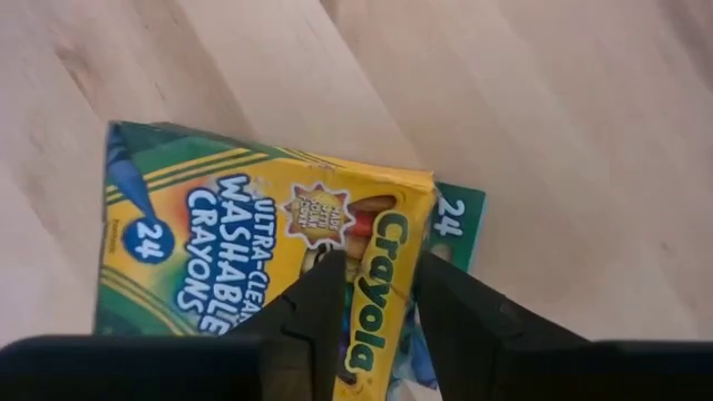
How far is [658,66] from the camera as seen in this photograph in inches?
4.16

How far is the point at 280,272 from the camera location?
10.4 centimetres

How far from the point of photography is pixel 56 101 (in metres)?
0.14

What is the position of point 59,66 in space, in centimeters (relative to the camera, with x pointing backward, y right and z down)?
(-13.4, -11.1, -5.2)

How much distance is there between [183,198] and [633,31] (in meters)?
0.14

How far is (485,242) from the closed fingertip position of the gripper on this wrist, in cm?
3.5

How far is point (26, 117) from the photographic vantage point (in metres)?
0.14

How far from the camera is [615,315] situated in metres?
0.12

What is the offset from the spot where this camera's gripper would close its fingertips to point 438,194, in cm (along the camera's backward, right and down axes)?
(-0.3, 1.6, -2.1)

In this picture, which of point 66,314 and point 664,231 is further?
point 66,314

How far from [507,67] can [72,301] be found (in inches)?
7.32

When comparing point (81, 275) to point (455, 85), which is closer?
point (455, 85)

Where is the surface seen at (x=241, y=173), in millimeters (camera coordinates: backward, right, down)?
(-104, -32, -9)

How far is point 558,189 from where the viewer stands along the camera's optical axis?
114 mm

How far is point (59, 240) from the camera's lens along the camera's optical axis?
14.3 centimetres

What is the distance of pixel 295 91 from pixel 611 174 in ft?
0.34

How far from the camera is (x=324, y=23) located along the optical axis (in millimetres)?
118

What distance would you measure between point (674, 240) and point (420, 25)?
104 mm

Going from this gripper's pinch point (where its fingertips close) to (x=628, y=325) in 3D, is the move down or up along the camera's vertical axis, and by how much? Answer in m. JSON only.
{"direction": "down", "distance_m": 0.021}

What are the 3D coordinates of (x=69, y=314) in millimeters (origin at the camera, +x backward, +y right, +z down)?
(-147, -117, 46)

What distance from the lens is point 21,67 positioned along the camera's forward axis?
0.14 meters

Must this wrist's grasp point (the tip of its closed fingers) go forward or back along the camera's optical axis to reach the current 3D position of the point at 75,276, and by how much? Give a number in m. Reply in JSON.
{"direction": "forward", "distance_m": 0.035}

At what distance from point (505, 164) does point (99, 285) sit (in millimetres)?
136

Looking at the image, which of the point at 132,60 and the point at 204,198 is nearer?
the point at 204,198

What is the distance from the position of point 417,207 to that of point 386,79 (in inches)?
1.86
